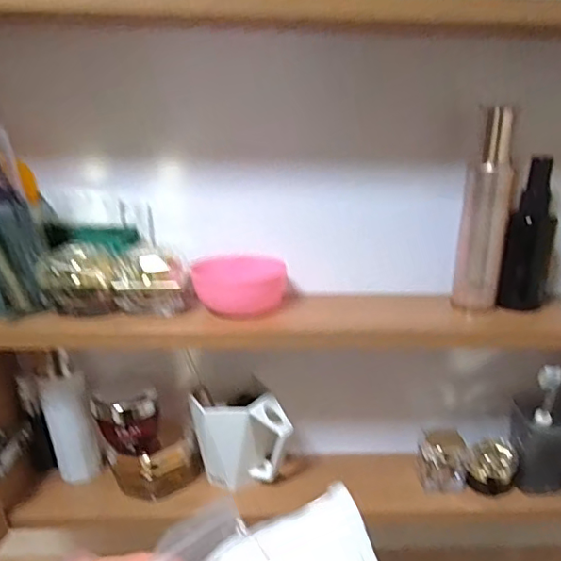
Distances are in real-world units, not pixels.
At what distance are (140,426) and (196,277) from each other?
0.162m

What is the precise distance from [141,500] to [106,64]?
41.6 centimetres

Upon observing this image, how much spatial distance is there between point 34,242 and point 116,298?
3.16 inches

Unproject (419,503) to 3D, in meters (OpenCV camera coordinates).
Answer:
(0.148, 0.238, 0.543)

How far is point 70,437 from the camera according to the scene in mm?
569

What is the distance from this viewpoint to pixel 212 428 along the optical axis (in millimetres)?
533

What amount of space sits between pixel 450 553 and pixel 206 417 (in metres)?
0.426

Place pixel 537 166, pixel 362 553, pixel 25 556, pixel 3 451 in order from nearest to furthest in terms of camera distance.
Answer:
pixel 362 553 → pixel 537 166 → pixel 3 451 → pixel 25 556

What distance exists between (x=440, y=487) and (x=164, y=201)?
1.348 ft

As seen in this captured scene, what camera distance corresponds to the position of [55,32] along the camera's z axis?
54.5 cm

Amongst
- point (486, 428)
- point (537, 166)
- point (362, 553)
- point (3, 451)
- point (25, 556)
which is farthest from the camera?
point (25, 556)

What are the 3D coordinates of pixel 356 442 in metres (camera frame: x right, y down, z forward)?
(0.091, 0.193, 0.618)

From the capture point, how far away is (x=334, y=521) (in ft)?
0.938

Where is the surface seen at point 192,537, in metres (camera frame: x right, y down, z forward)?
(-0.049, 0.146, 0.295)

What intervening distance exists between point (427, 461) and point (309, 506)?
29.3 centimetres

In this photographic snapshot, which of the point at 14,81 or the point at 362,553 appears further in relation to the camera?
the point at 14,81

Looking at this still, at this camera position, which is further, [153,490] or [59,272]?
[153,490]

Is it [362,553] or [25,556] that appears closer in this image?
[362,553]

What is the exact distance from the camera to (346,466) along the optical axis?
0.594m

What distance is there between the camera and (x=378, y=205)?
55.4cm

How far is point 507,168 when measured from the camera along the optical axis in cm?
47.7

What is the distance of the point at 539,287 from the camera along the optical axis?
1.662 feet

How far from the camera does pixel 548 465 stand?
532 mm
